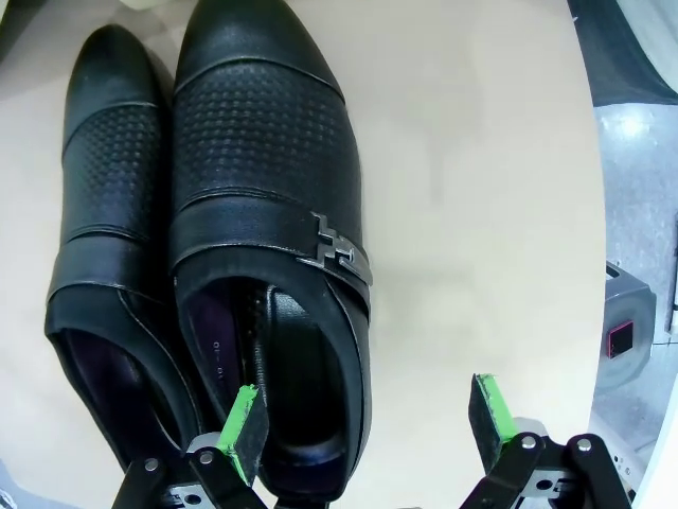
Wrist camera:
Q1. How far does the camera sit from point (464, 34)?
A1. about 17.6 centimeters

Q2. What distance separates the buckled shoe at (265, 202) from the camera?
A2. about 14.7 centimeters

Q3. Distance from point (136, 265) to point (30, 373)?
A3. about 23.5 centimeters

Q4. What depth does the camera see point (30, 373) at?
A4. about 26.2 centimeters

Q5. Roughly how far is the buckled shoe at (265, 202) from point (406, 332) in the actual scene?
A5. about 11.5 centimeters

